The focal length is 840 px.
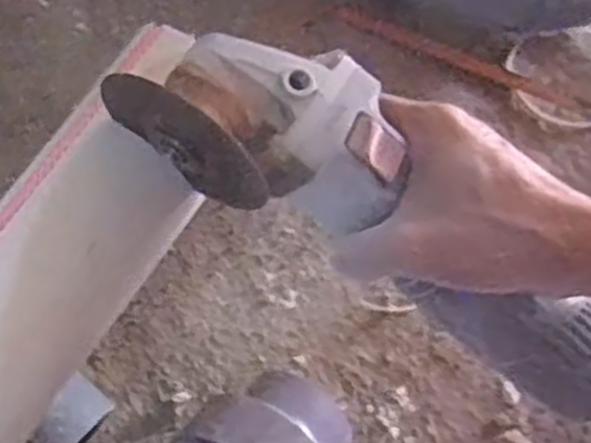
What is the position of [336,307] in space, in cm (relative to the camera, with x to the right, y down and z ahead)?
(2.3, 5.9, 61.8)

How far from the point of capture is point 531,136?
2.340ft

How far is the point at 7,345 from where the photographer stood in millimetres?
386

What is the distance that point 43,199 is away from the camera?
1.320 feet

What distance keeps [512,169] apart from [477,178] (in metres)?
0.017

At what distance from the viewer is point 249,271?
2.022 ft

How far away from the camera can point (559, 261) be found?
391mm

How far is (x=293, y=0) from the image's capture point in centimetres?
71.4

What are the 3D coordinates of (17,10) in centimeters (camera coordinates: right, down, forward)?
(-22.4, -17.2, 64.5)

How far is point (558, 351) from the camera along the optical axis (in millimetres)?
448

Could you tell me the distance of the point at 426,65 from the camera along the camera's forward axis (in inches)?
28.31

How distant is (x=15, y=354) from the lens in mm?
389

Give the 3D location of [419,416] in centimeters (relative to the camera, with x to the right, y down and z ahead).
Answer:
(7.4, 12.6, 60.4)
